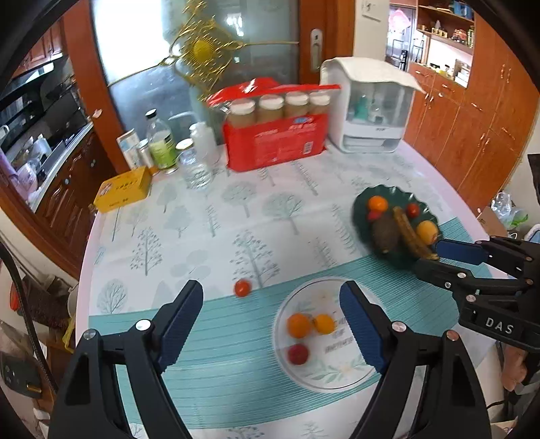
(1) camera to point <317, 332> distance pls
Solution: about 30.1cm
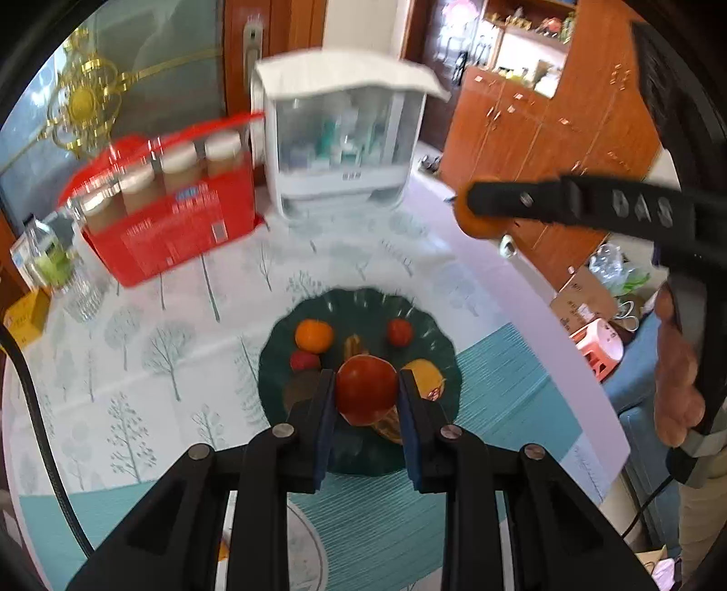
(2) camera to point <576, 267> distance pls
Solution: about 134.9cm
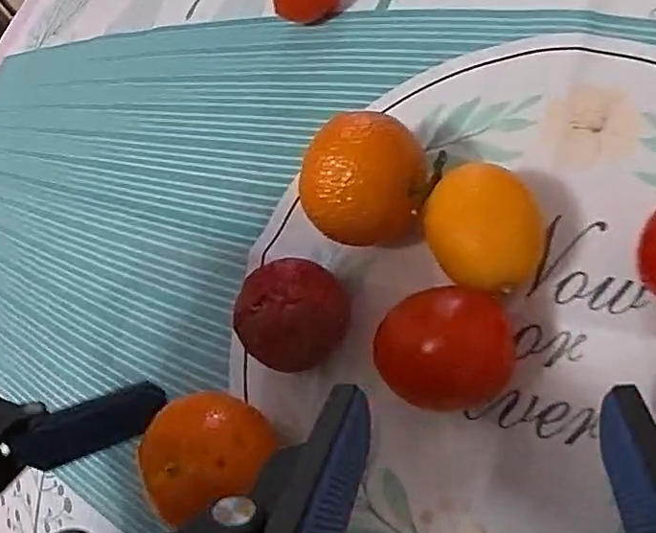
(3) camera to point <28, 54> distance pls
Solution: about 42.0cm
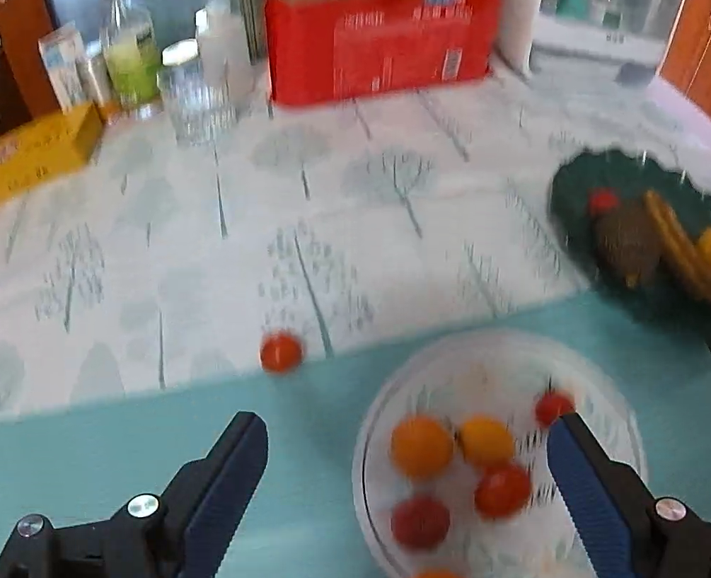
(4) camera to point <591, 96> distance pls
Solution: about 52.5cm
